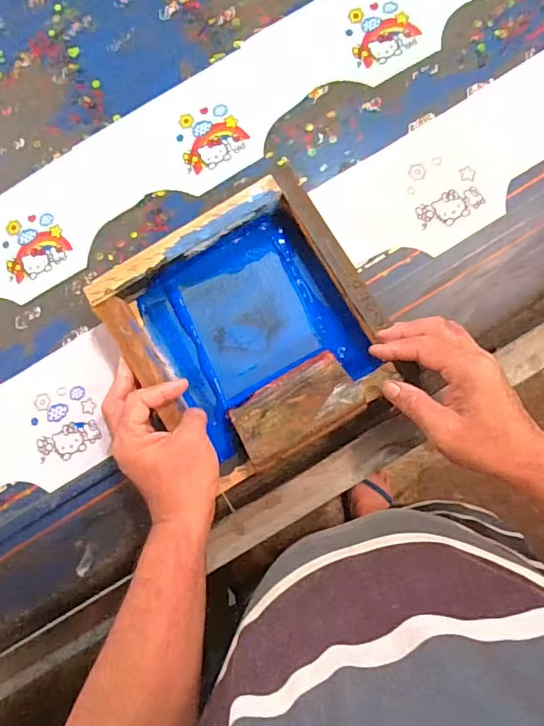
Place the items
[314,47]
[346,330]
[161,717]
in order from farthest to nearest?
[314,47] → [346,330] → [161,717]

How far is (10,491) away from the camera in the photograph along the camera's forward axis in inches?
21.48

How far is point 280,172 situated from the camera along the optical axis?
0.512m

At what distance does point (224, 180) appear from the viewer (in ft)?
1.888

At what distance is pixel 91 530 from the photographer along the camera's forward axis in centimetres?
52.9

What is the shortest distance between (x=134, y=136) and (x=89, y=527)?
448 millimetres

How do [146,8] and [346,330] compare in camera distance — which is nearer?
[346,330]

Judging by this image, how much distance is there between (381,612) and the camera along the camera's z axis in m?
0.318

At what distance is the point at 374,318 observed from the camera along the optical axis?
19.36 inches

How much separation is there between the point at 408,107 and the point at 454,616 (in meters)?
0.516

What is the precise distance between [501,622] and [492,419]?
14.5 cm

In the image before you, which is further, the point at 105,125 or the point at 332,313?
the point at 105,125

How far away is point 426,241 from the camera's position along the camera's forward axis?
21.26 inches

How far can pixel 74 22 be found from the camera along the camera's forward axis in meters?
0.624

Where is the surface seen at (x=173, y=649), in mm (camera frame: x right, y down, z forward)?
(-78, 225, 393)

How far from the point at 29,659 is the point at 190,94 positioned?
2.132 feet

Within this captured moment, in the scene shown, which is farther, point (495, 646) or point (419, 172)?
point (419, 172)

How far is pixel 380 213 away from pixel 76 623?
54.8cm

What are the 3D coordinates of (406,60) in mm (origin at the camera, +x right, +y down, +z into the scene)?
(154, -346, 572)

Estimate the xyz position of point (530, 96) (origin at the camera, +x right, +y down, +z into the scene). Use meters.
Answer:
(0.285, -0.293, 0.551)

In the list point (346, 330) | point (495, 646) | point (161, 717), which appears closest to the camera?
point (495, 646)

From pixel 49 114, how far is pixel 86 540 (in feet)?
1.643

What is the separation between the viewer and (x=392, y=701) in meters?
0.262
